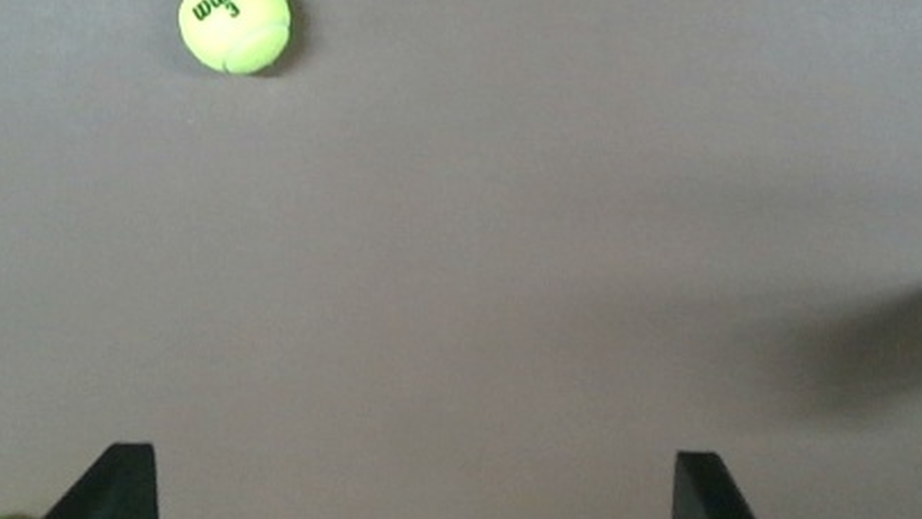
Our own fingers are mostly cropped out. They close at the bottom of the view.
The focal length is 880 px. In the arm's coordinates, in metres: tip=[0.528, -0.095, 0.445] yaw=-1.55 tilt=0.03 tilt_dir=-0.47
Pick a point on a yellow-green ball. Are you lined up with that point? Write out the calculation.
Yellow-green ball: at (234, 21)
Going straight down, the gripper lands at: (450, 216)
Offset right in the picture ≈ -0.130 m
Offset up in the picture ≈ 0.131 m
Picture right, in the arm's axes = (cos(yaw), sin(yaw)) = (cos(-1.55), sin(-1.55)) = (0.021, -1.000)
Picture up, in the arm's axes = (-sin(yaw), cos(yaw)) = (1.000, 0.021)
Move = offset right * picture right + offset up * picture up = -0.130 * (0.021, -1.000) + 0.131 * (1.000, 0.021) = (0.128, 0.133) m
Target = tip + move = (0.528, -0.095) + (0.128, 0.133) = (0.656, 0.038) m
Distance to move = sqrt(0.128^2 + 0.133^2) = 0.185 m
Lined up (within 0.02 m)? 0.185 >= 0.02, so no
